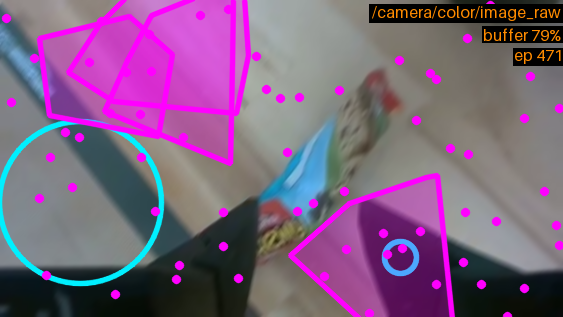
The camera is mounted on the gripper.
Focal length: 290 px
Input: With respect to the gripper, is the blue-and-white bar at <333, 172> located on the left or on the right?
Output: right
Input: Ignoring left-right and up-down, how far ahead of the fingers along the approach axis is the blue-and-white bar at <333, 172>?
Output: 39 millimeters
